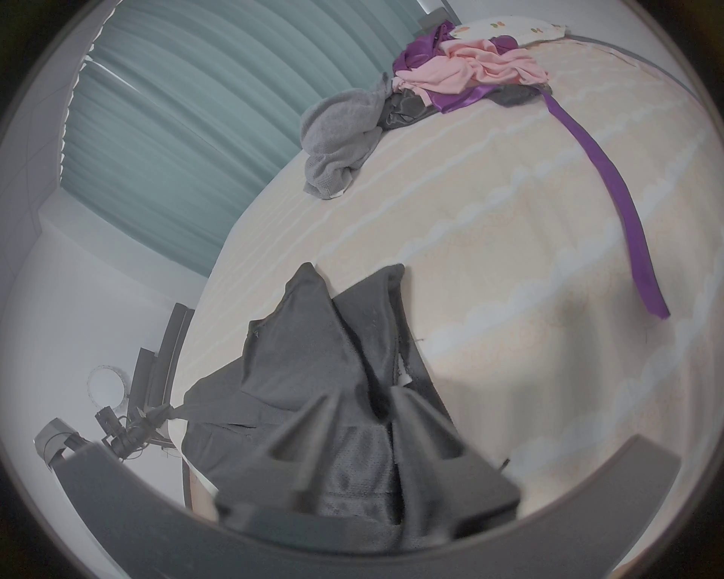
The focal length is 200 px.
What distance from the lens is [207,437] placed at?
0.759 ft

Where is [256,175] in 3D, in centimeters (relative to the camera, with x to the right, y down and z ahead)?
(-84.7, -91.8, 133.0)

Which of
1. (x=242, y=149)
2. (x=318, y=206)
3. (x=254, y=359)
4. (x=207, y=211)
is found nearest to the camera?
(x=254, y=359)

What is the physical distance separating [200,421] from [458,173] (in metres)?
0.557

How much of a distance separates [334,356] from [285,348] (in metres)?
0.073

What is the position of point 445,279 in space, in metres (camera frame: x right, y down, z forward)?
(0.057, -0.007, 0.127)

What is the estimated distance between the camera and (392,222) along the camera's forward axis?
0.608ft

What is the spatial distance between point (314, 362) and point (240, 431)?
164mm

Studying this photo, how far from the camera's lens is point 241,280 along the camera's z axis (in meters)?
0.429

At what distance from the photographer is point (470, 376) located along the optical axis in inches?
3.63

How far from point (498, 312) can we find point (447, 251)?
58mm

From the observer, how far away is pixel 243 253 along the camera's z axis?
0.547m

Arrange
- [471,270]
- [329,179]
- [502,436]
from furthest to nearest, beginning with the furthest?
1. [329,179]
2. [471,270]
3. [502,436]

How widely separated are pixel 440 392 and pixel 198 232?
2.457m

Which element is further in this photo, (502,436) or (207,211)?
(207,211)

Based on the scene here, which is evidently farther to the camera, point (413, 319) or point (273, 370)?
point (273, 370)

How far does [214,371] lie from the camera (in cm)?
33.1

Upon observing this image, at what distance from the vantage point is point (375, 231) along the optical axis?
0.195 metres

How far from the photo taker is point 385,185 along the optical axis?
0.732ft

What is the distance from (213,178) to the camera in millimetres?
1255

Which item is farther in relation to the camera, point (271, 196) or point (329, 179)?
point (271, 196)

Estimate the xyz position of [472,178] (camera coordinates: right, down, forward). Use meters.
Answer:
(0.100, -0.100, 0.146)

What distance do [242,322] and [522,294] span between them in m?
0.386
